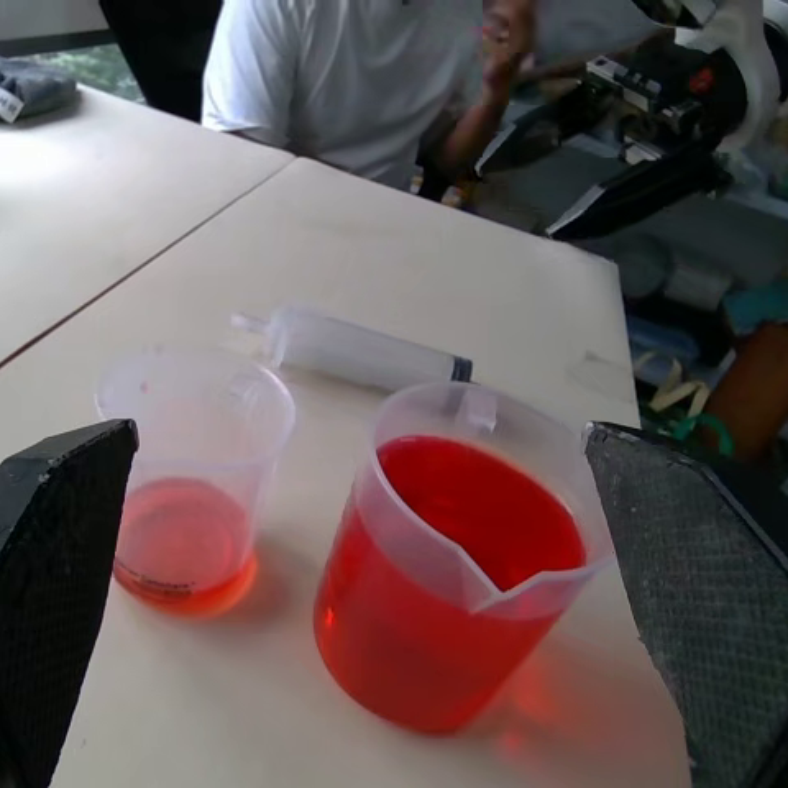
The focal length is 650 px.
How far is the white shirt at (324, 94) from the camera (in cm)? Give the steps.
Actual span ≈ 42.8 cm
Edge pixels: (204, 94), (475, 94)
Apparent span = 475 - 204 = 271 px
Distance = focal length * actual span / apparent span = 650 * 42.8 / 271 = 102.7 cm
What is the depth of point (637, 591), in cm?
8.6
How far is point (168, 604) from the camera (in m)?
0.27
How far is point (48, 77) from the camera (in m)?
0.70
